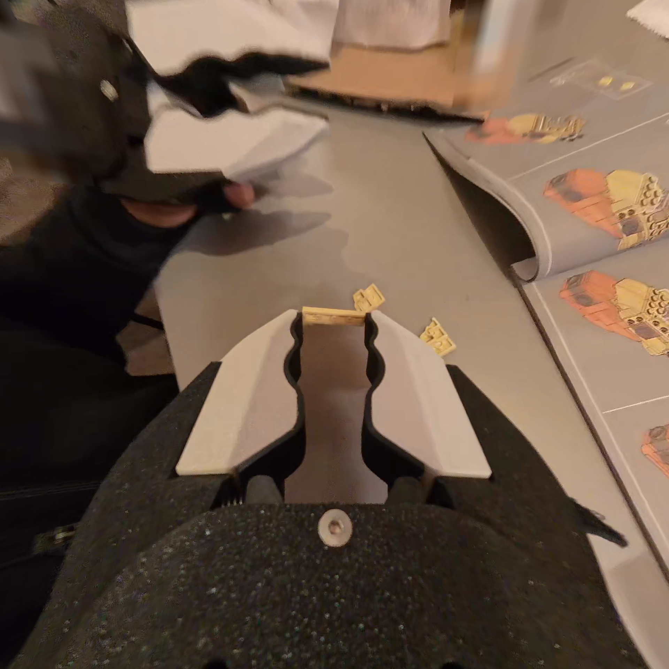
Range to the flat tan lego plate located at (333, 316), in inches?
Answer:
5.6 inches
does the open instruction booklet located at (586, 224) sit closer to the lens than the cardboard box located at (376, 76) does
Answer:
Yep
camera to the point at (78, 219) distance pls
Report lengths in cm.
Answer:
21.4 centimeters
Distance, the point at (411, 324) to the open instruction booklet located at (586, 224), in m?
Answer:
0.108 meters
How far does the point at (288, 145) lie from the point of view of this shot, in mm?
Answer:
134 millimeters
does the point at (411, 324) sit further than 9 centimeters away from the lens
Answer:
Yep
